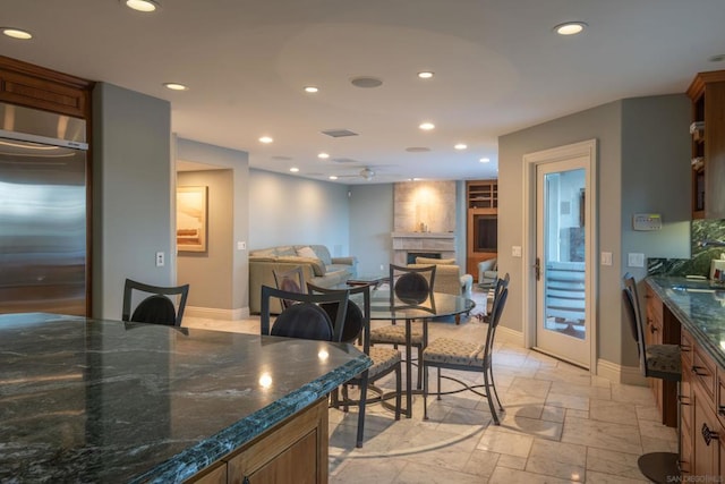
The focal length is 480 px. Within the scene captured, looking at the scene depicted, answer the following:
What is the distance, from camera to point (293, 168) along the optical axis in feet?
28.7

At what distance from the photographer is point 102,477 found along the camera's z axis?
2.59 ft

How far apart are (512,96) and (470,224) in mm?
7539

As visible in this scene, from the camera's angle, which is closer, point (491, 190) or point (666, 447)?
point (666, 447)

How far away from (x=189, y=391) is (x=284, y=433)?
10.4 inches

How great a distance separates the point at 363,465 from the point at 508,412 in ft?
4.30

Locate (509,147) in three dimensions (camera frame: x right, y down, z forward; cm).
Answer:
(171, -110, 560)

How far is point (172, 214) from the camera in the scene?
571 cm

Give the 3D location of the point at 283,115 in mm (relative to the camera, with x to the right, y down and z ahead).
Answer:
(-760, -1225, 4629)

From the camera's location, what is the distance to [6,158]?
318 cm

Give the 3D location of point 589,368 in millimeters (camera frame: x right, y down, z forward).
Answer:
(2123, 1186, 4480)

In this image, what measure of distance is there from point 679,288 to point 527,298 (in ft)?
6.60

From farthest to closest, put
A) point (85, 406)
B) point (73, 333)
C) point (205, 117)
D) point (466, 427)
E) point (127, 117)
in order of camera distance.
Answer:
point (205, 117) > point (127, 117) > point (466, 427) > point (73, 333) > point (85, 406)

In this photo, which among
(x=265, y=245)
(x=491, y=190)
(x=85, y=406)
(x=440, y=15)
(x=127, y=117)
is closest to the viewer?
(x=85, y=406)

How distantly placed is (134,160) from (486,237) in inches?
346

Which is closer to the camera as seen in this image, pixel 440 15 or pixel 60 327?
pixel 60 327

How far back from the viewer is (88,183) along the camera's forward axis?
367 cm

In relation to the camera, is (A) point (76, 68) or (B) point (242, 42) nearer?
(B) point (242, 42)

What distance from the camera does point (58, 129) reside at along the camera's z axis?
3.48m

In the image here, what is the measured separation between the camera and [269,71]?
338 cm

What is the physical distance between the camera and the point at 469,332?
6.03m

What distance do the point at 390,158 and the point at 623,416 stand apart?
5124 millimetres

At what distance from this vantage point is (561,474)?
8.55 feet
